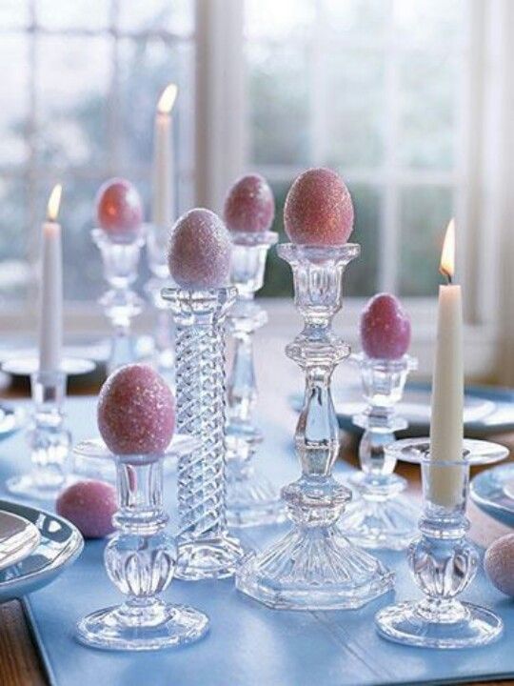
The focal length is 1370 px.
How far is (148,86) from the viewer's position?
3871 millimetres

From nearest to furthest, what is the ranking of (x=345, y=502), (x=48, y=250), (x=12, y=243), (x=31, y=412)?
(x=345, y=502), (x=48, y=250), (x=31, y=412), (x=12, y=243)

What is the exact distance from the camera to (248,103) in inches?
156

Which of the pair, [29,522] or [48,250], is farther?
[48,250]

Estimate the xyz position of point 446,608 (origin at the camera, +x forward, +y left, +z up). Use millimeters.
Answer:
(947, -131, -183)

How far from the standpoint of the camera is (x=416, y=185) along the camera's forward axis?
13.5 feet

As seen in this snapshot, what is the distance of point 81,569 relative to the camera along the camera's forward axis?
110cm

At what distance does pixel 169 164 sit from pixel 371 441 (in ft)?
2.02

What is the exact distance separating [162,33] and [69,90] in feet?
1.00

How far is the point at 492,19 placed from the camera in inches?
159

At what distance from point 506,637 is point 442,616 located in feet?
0.15

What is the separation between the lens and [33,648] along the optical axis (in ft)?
3.01

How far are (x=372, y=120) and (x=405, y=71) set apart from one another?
18cm

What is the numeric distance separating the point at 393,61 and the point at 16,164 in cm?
114

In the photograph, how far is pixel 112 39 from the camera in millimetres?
3820

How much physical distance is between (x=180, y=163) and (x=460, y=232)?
883mm

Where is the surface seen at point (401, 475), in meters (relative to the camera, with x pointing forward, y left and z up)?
(1.50, -0.16, -0.14)

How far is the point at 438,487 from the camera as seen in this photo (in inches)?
35.8

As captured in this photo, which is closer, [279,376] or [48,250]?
[48,250]

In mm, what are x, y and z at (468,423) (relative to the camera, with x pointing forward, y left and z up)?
(1608, -248, -94)

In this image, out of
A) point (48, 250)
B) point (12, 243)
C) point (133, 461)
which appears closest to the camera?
point (133, 461)

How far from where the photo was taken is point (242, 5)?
3.83 meters
